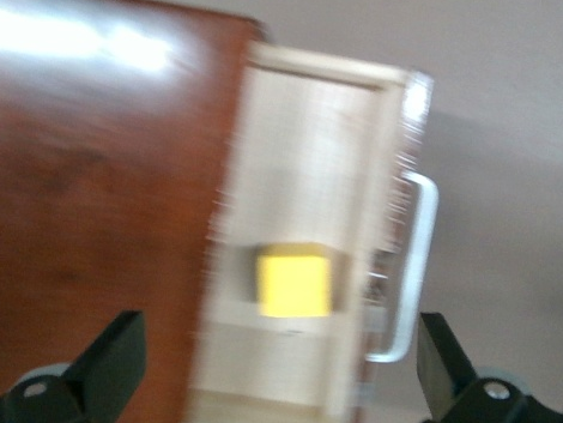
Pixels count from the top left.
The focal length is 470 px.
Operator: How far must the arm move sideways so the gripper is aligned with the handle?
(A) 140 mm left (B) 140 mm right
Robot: B
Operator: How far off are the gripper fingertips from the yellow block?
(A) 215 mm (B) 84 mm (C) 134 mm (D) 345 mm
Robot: A
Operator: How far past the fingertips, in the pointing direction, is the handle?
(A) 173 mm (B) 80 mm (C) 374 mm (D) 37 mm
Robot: C
